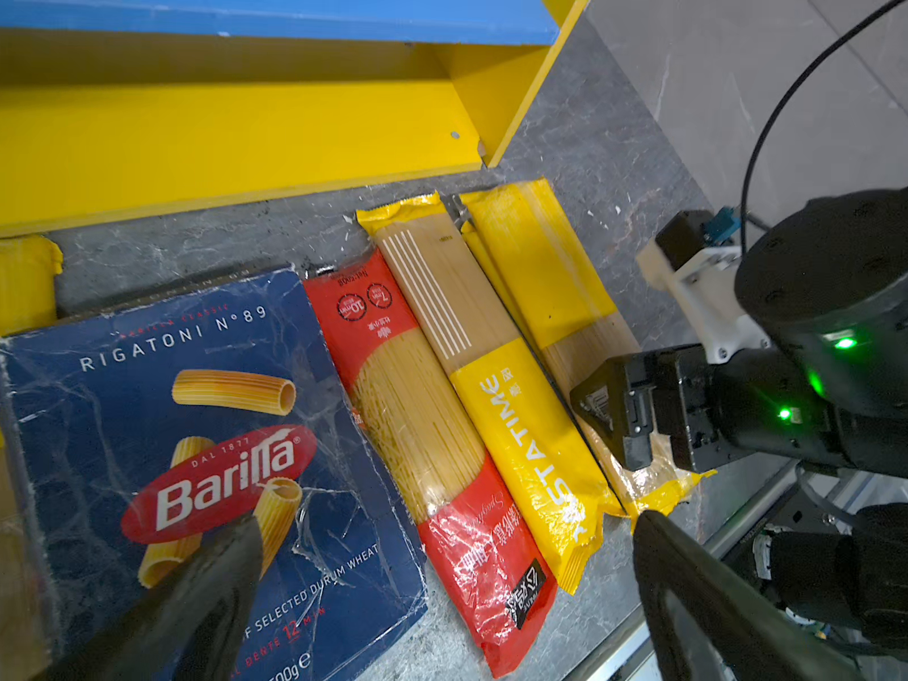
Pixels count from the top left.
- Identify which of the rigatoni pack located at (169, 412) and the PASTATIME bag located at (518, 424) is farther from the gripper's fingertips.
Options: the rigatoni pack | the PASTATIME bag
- the PASTATIME bag
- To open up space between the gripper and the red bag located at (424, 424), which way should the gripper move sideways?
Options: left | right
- right
